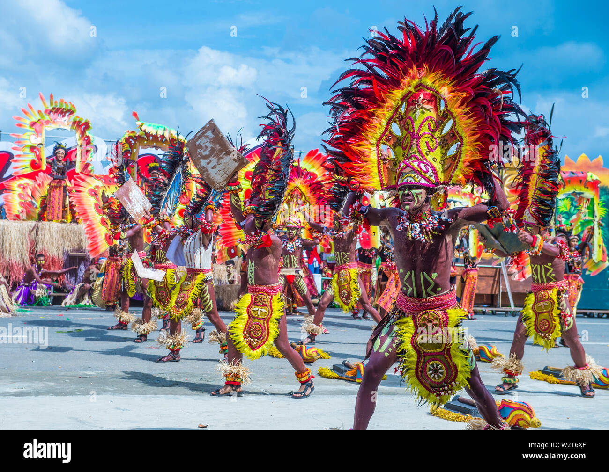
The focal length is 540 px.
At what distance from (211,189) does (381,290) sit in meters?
9.58

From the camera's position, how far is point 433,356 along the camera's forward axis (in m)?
3.53

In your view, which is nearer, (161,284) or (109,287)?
(161,284)

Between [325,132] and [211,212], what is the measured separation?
333cm

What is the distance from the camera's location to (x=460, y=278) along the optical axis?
54.3ft

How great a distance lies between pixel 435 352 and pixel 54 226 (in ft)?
45.0

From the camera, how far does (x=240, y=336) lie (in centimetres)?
539

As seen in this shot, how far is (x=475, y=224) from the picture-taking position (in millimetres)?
3820

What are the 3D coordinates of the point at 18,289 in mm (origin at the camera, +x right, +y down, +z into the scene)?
(-7622, 1433, 14461)

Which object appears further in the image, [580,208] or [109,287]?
[580,208]

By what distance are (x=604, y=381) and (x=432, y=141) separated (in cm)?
436

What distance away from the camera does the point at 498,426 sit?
12.0 ft

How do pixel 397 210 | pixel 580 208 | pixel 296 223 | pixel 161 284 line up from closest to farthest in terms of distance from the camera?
pixel 397 210 < pixel 161 284 < pixel 296 223 < pixel 580 208

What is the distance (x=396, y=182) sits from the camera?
3.94 metres

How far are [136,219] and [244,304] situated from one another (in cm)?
357

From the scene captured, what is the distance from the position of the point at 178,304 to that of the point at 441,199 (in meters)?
4.17

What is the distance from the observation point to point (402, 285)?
3783 millimetres

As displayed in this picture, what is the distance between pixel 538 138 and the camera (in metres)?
6.00

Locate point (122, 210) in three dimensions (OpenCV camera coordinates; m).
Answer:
(-3.28, -0.45, 9.77)

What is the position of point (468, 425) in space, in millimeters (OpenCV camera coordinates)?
(1189, 1377, 3936)

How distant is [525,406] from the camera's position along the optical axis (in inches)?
179

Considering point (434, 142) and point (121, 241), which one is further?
point (121, 241)

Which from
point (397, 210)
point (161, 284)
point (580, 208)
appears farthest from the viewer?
point (580, 208)
